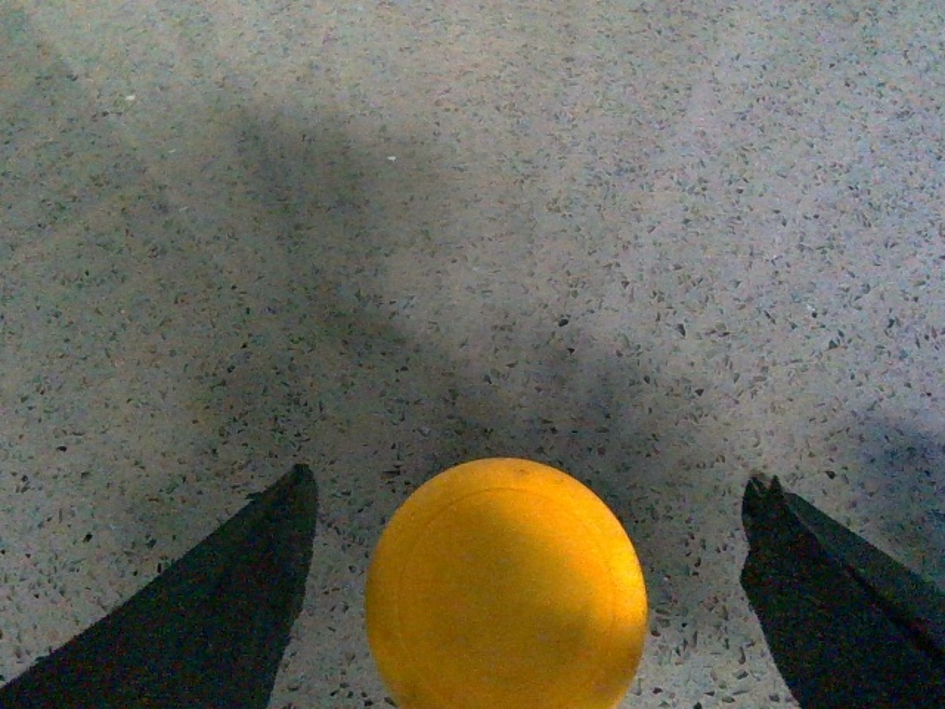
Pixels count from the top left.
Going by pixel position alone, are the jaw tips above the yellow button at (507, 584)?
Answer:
Yes.
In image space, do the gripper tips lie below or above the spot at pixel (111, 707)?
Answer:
In the picture, the gripper tips are above the spot at pixel (111, 707).
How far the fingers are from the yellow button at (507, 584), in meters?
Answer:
The gap from the gripper tips to the yellow button at (507, 584) is around 0.026 m.
